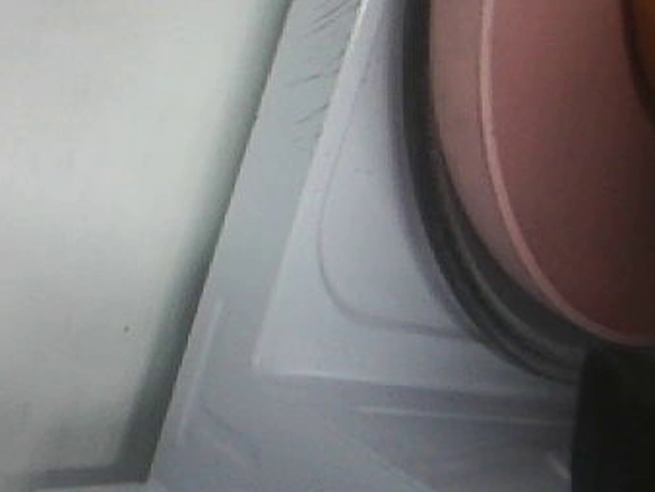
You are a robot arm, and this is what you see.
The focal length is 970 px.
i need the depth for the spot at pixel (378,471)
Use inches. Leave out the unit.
7.2

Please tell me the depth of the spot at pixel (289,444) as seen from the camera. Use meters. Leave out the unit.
0.199

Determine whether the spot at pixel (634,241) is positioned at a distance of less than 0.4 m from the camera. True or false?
True

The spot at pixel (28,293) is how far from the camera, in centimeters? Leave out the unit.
25.4

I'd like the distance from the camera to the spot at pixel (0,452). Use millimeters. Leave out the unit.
261

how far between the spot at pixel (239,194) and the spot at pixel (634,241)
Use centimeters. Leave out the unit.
14.3

